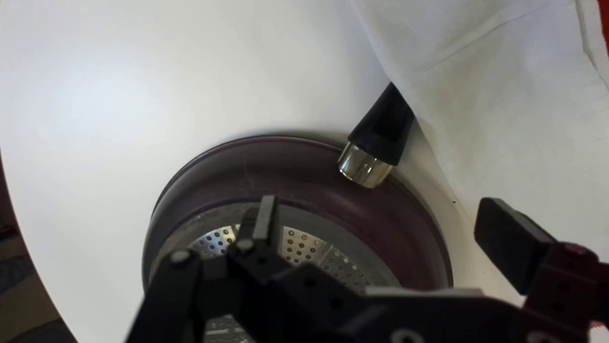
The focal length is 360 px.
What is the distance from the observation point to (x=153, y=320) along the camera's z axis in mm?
86

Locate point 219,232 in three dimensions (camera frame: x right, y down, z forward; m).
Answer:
(-0.068, 0.049, 0.289)

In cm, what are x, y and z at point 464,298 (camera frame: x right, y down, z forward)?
(4.3, 3.4, 9.7)

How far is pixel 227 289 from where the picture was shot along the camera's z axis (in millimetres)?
113

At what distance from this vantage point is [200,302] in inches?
4.13

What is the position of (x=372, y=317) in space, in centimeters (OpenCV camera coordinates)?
(1.5, 3.2, 7.8)

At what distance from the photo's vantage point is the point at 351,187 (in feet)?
0.914

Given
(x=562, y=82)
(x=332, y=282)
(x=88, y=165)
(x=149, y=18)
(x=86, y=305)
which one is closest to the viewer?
(x=332, y=282)

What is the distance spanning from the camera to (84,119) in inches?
14.37

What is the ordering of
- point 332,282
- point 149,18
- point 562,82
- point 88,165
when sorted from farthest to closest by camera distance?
point 88,165 > point 149,18 > point 562,82 > point 332,282

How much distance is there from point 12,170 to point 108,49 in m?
0.196

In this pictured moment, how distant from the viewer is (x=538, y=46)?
269 mm

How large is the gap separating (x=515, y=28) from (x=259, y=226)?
25.2cm

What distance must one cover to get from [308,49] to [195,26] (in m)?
0.102

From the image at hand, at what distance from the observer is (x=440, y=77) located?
0.282 meters

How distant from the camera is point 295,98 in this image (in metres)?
0.317

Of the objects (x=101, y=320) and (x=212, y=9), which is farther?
(x=101, y=320)

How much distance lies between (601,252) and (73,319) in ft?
1.896

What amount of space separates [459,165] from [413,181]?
40 mm

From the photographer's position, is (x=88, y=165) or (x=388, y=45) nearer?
(x=388, y=45)

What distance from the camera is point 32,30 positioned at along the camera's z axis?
1.137 feet

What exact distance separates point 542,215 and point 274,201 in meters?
0.275

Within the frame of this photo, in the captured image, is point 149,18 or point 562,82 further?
point 149,18
